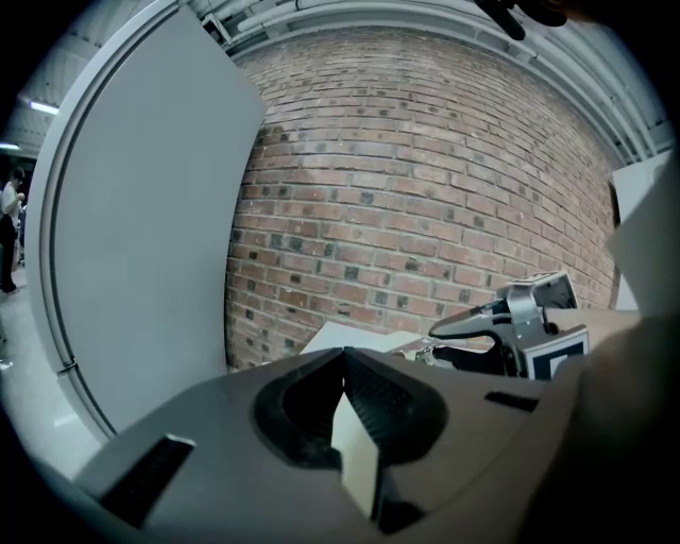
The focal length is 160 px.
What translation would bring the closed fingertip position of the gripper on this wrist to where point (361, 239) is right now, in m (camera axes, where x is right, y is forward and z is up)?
(0.055, 0.371, 0.151)

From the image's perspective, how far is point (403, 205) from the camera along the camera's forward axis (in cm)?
45.0

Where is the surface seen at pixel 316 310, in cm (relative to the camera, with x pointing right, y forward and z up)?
(-8.4, 52.3, -13.2)

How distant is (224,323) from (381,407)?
79.1 cm

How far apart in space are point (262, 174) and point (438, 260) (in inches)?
27.37

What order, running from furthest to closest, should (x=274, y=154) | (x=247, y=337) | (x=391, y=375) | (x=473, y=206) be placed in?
1. (x=247, y=337)
2. (x=274, y=154)
3. (x=473, y=206)
4. (x=391, y=375)

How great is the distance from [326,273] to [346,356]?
0.417 meters

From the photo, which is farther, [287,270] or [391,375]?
[287,270]

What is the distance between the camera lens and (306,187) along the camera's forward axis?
1.647 feet

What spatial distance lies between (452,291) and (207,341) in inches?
33.38

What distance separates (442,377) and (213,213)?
605mm

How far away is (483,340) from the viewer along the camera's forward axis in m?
0.419

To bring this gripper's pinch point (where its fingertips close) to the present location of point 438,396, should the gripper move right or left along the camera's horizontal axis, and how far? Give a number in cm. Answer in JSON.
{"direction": "right", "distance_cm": 2.8}

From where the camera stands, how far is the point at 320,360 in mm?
83

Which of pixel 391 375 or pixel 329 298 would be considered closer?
pixel 391 375

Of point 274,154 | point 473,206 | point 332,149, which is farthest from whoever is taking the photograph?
point 274,154

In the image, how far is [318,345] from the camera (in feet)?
1.222

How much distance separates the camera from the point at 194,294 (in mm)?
392

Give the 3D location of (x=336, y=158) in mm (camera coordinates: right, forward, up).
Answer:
(-16, 477, 381)

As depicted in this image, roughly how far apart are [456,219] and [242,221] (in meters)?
0.756

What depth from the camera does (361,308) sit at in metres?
0.494

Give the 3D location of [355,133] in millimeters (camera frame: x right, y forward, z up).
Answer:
(50, 457, 484)

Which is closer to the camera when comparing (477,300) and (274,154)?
(477,300)

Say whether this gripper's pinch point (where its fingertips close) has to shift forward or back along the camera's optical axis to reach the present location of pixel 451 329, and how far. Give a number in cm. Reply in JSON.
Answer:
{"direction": "forward", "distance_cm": 6.3}

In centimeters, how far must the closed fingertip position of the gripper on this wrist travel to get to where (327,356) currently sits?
2.5

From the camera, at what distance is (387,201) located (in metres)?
0.458

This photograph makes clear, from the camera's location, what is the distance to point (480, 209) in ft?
1.316
